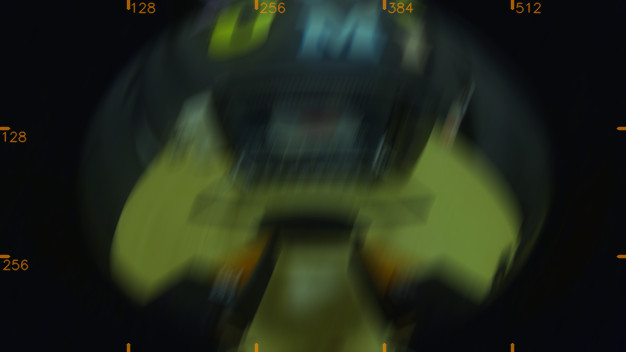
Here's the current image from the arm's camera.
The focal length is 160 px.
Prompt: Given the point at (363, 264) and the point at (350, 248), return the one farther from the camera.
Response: the point at (350, 248)

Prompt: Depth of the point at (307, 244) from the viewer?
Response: about 0.181 meters

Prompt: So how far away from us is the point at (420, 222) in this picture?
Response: about 0.196 meters

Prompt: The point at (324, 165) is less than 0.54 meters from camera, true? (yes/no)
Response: yes

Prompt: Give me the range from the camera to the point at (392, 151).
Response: about 0.220 meters

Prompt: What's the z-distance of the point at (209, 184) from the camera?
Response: about 0.260 meters

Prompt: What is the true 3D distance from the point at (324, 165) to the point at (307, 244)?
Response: about 0.136 meters

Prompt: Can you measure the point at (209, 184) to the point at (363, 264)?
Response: about 0.303 meters

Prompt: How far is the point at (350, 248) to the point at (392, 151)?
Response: about 0.171 meters

